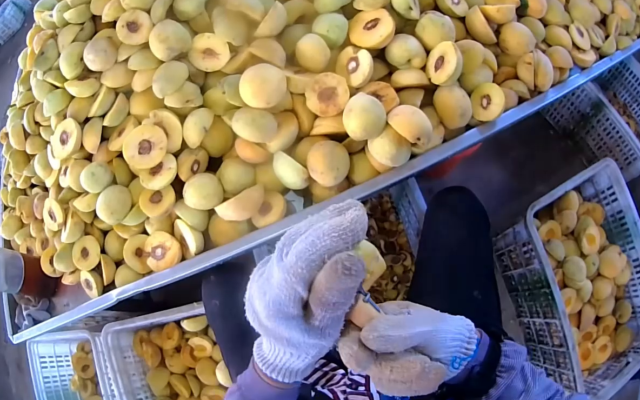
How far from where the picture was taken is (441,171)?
93.1 cm

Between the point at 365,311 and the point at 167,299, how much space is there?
3.028ft

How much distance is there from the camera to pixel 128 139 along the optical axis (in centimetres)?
45.7

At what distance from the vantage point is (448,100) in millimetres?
466

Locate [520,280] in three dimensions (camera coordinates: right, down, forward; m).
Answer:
(0.526, 0.206, 0.735)

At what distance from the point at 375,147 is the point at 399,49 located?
16.6 centimetres

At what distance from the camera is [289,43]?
0.521 meters

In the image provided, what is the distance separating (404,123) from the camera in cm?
44.0

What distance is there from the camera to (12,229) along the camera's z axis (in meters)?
0.568

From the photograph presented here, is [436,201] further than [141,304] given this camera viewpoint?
No

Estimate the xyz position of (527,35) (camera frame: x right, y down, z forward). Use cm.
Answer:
(38.3, -28.5, 45.8)

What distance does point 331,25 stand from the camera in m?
0.473

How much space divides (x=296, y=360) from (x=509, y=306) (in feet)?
2.667

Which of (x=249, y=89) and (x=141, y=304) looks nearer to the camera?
(x=249, y=89)

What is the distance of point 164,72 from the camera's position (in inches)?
17.97

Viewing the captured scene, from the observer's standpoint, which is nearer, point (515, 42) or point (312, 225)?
point (312, 225)

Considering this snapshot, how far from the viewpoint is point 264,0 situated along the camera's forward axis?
1.668 feet

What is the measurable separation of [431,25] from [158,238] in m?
0.572

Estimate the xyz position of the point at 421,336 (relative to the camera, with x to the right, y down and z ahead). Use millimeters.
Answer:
(80, 103, 232)

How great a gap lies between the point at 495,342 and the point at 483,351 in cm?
2.4

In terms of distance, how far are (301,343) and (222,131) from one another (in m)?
0.413

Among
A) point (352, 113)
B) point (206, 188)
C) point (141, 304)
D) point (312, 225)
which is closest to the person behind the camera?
point (312, 225)

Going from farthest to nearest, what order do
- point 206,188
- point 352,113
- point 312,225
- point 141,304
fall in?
1. point 141,304
2. point 206,188
3. point 352,113
4. point 312,225
